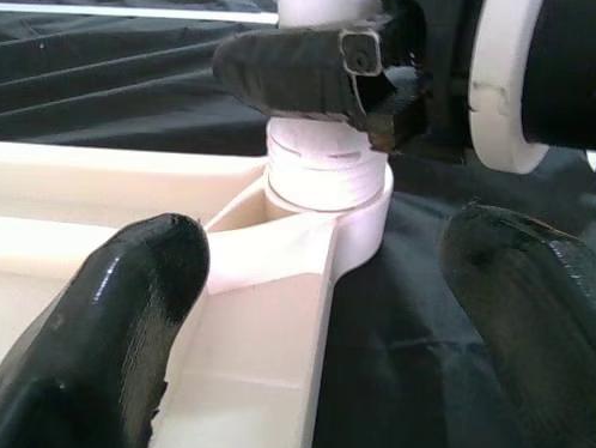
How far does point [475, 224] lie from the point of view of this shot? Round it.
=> Roughly 9 centimetres
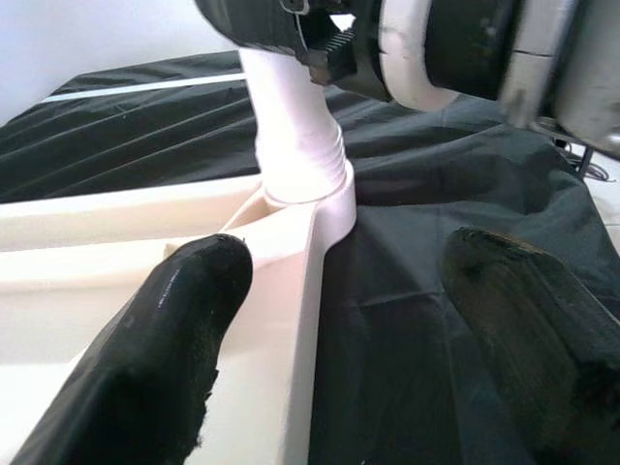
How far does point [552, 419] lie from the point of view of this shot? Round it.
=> Roughly 6 centimetres
